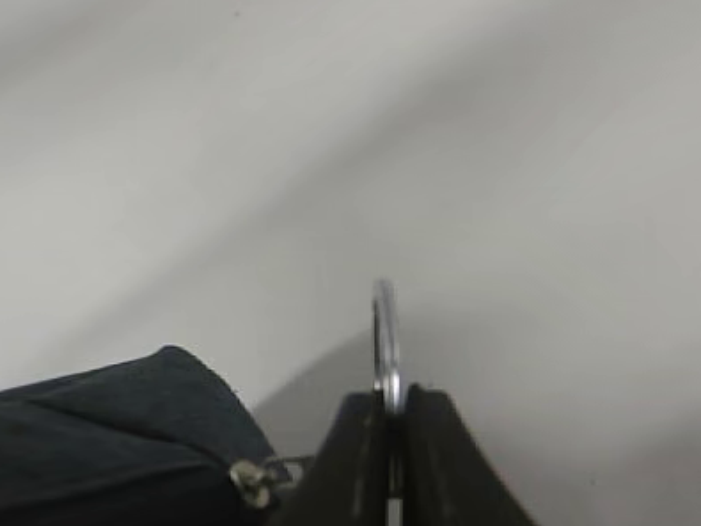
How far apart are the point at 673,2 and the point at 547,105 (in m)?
0.062

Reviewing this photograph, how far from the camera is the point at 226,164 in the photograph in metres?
0.340

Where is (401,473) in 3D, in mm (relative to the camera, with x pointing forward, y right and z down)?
(101, 6, 24)

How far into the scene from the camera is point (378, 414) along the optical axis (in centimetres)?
10.8

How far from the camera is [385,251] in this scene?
30.0 centimetres

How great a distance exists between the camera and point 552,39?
1.054 ft

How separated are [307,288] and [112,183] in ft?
0.331

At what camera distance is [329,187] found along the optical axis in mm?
320

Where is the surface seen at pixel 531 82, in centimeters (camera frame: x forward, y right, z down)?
(31.5, 6.6, -6.6)

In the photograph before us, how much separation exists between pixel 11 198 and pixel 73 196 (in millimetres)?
28

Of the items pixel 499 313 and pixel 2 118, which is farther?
pixel 2 118

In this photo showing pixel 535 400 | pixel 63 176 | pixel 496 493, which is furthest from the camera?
pixel 63 176

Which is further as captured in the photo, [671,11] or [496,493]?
[671,11]

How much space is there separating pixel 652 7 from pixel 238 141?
0.534 ft

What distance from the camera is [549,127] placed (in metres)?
0.302

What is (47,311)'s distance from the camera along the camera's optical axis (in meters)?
0.332

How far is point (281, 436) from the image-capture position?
0.282 meters

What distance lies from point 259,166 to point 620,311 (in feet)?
0.482

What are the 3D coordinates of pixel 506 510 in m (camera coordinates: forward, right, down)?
(0.086, 0.016, 0.025)

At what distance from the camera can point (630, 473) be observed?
24.1 centimetres

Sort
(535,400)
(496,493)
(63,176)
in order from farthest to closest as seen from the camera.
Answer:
1. (63,176)
2. (535,400)
3. (496,493)
